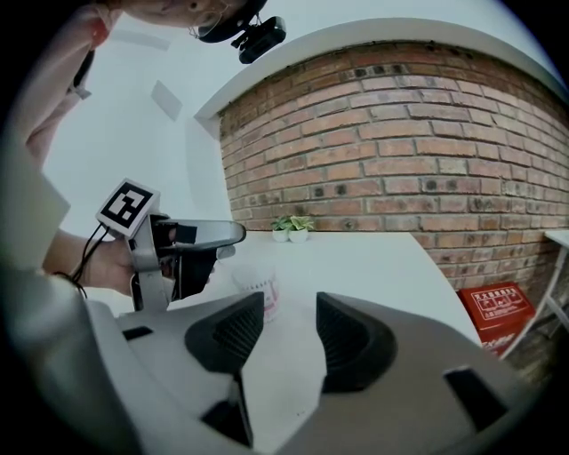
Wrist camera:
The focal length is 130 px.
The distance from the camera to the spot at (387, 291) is 6.6 in.
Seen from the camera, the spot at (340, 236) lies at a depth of 16.4 in.
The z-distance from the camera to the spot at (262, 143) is 20.6 in.
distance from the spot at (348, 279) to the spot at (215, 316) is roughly 8.6 in
